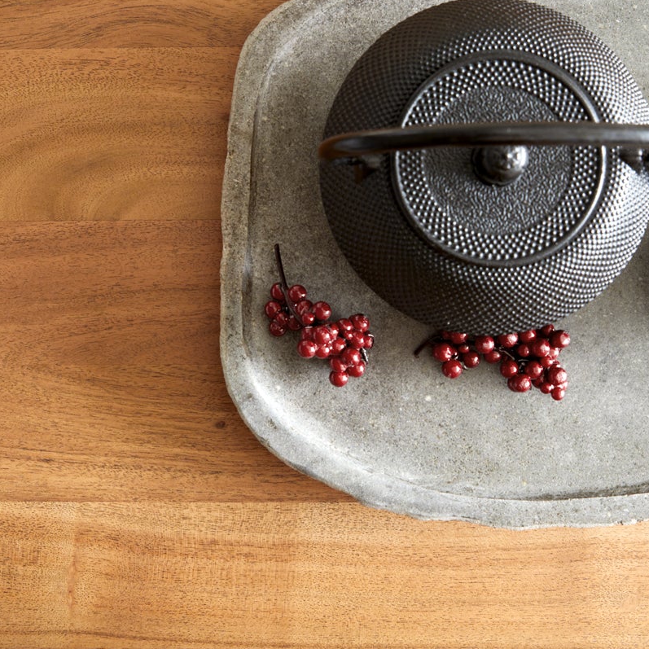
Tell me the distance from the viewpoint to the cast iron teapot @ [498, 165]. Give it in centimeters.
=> 42.3 cm
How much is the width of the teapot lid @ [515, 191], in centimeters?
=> 8.8 cm
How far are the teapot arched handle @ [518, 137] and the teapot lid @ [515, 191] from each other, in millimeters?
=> 55 mm
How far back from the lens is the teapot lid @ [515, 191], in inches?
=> 17.3 in
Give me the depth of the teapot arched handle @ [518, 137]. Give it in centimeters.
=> 38.7 cm
